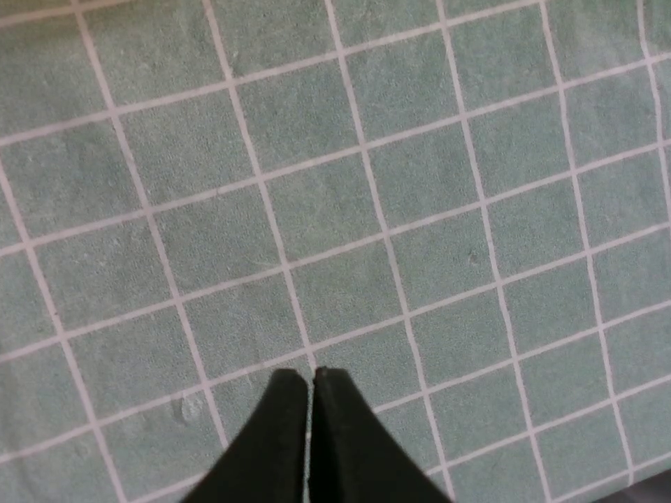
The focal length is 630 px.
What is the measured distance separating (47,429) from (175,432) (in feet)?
0.169

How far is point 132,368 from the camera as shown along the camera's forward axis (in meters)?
0.256

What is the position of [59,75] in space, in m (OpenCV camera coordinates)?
(-0.103, -0.066, 0.233)

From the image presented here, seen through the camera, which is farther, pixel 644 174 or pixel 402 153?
pixel 644 174

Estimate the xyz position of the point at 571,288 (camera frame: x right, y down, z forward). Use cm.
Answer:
(11.3, 1.8, 31.0)

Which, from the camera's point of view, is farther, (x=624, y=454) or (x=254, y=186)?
(x=624, y=454)

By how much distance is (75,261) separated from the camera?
24.5cm

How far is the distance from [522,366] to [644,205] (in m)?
0.097

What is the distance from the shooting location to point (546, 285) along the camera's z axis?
30.6 centimetres

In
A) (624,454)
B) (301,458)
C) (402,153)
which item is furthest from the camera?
(624,454)

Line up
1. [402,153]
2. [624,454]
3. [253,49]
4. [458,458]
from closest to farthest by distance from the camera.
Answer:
[253,49] → [402,153] → [458,458] → [624,454]

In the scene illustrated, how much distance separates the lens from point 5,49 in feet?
0.744

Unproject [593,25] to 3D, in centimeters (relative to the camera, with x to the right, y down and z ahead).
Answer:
(11.5, -10.1, 29.2)

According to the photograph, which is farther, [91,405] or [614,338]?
[614,338]

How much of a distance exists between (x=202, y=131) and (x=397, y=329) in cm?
12.2

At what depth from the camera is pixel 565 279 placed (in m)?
0.309

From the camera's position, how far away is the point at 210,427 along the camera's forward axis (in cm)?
26.9

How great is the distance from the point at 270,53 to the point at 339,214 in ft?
0.236

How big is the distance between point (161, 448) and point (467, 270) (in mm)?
157

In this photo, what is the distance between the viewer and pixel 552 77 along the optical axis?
0.291m

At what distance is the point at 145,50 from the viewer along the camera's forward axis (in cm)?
24.1

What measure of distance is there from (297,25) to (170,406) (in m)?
0.166

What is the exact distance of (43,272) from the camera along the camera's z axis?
242 millimetres
